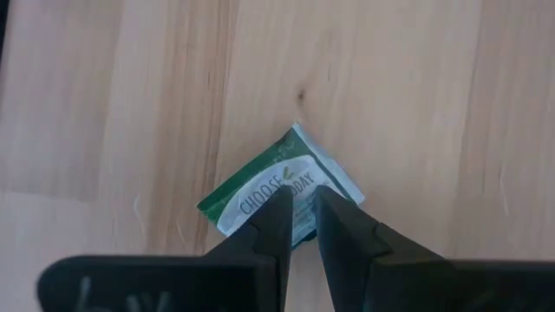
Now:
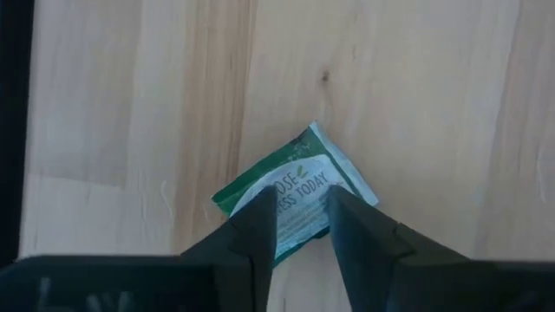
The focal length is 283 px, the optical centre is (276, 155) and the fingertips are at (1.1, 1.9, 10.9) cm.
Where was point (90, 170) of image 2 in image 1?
[57, 184]
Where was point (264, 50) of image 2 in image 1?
[242, 66]
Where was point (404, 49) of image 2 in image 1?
[377, 67]
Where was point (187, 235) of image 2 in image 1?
[160, 251]
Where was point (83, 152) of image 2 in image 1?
[50, 166]
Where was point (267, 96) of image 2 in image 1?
[245, 109]
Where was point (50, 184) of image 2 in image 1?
[12, 199]
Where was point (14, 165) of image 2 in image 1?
out of view
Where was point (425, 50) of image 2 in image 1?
[396, 69]
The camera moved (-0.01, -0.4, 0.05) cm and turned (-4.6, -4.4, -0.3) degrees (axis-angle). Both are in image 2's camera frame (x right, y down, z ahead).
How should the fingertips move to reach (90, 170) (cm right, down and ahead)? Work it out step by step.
Same point in image 1: (57, 184)
Lens distortion: small
With the camera's turn undone = (57, 184) rotated by (4.6, 4.4, 0.3) degrees = (91, 159)
Shift in y = 159 - 170 = -11 px
Pixels from centre = 159 - 155 = 4 px
Depth = (focal length * move down - pixels from centre * move ahead) / shift = (283 * (-0.4) - 4 * 0.05) / (-11) = (-113.2 - 0.2) / (-11) = -113.4 / (-11) = 10.3 cm
Right of the camera = (x - centre x) * depth / focal length = (90 - 276) * 10.3 / 283 = -6.8 cm
Down from the camera = (y - centre y) * depth / focal length = (170 - 155) * 10.3 / 283 = 0.5 cm
From the fingertips = (right, down, depth) - fingertips = (-6.8, 0.5, 10.3) - (1.1, 1.9, 10.9) = (-7.9, -1.4, -0.6) cm
Between the fingers? no
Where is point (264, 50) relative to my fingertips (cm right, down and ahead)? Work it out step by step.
Same point in image 1: (242, 66)
Lens distortion: small
With the camera's turn undone = (242, 66) rotated by (4.6, 4.4, 0.3) degrees = (264, 41)
Shift in y = 41 - 50 = -9 px, too small to triangulate
Depth by eye: about 9.9 cm
Right of the camera = (x - centre x) * depth / focal length = (264 - 276) * 9.9 / 283 = -0.4 cm
Down from the camera = (y - centre y) * depth / focal length = (50 - 155) * 9.9 / 283 = -3.7 cm
From the fingertips = (right, down, depth) - fingertips = (-0.4, -3.7, 9.9) - (1.1, 1.9, 10.9) = (-1.5, -5.6, -1.0) cm
Between the fingers? no
